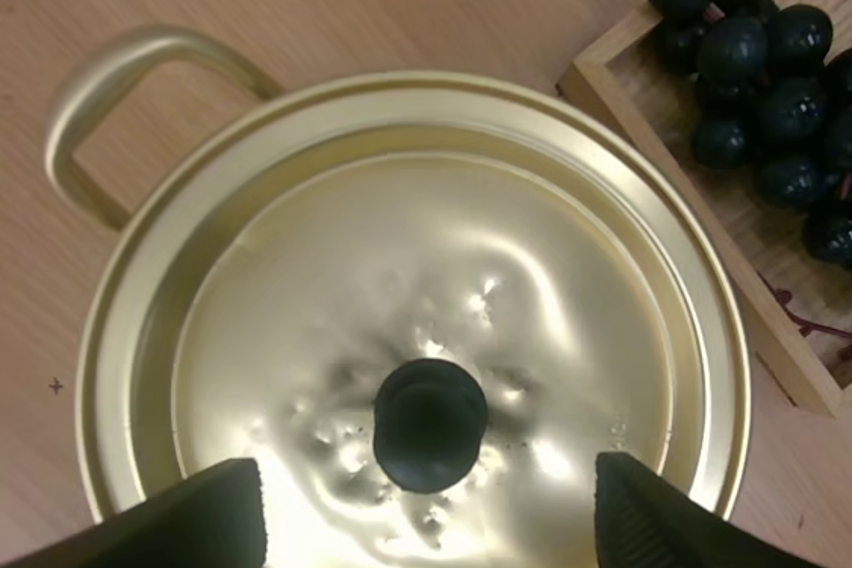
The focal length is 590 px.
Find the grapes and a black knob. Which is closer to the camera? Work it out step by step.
Grapes: pixel (817, 97), depth ≈ 18.0 cm
Black knob: pixel (430, 426), depth ≈ 12.5 cm
Depths: 12.5 < 18.0
Closer to the camera: black knob
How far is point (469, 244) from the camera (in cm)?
15.2
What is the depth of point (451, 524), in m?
0.157
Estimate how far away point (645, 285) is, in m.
0.160
